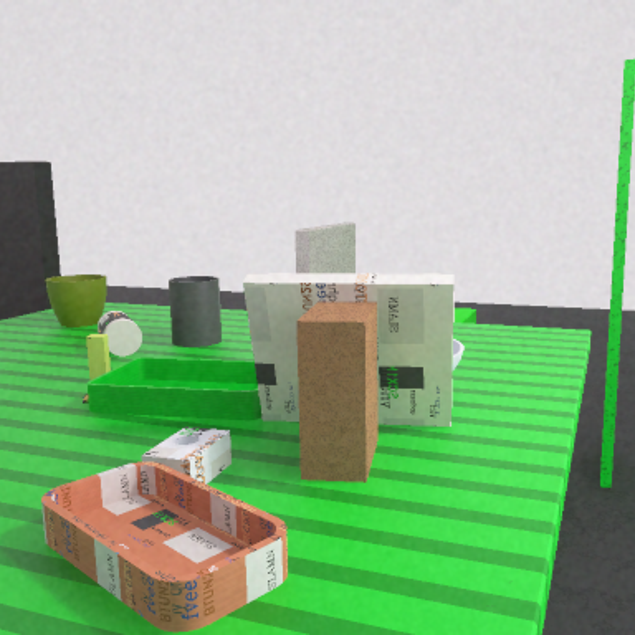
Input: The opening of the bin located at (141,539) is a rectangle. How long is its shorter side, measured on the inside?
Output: 72 mm
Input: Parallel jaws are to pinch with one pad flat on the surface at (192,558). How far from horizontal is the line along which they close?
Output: 90 deg
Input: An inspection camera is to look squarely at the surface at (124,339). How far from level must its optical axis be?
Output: 0 deg
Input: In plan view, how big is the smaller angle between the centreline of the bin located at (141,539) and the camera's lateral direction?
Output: 46 deg
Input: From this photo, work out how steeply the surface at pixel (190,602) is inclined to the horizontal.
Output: 90 deg
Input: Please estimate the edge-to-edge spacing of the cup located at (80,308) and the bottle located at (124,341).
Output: 110 mm
